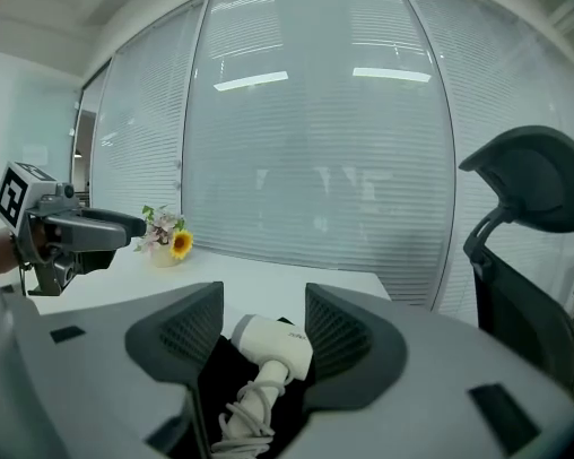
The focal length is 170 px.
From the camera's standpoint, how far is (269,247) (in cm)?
63.4

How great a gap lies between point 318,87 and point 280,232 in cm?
54.1

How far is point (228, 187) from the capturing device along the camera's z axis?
0.610m

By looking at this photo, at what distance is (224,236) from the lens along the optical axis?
657 mm

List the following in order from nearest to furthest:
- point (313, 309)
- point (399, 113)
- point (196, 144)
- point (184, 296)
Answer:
point (184, 296) < point (313, 309) < point (399, 113) < point (196, 144)

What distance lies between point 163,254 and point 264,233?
355 mm

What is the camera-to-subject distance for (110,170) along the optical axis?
2.392 feet

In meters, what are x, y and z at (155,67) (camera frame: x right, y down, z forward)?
(-0.758, -0.926, 0.534)

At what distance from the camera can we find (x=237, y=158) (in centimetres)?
58.1

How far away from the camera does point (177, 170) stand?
2.028 ft

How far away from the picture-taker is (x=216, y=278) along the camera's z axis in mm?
476

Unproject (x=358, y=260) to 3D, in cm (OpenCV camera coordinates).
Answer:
(25.1, 11.2, 58.8)

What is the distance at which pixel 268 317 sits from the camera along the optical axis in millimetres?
356

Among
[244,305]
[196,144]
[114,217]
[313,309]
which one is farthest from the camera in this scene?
[196,144]

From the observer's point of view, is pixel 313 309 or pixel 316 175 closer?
pixel 313 309

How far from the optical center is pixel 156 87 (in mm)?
559

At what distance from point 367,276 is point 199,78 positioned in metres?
1.054

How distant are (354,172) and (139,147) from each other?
105.3 centimetres

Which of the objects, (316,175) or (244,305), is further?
(316,175)

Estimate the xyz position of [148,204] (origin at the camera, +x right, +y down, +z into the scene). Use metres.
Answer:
(-0.698, -0.107, 0.691)

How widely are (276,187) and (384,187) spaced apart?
0.370 meters

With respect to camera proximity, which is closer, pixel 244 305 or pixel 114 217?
pixel 114 217
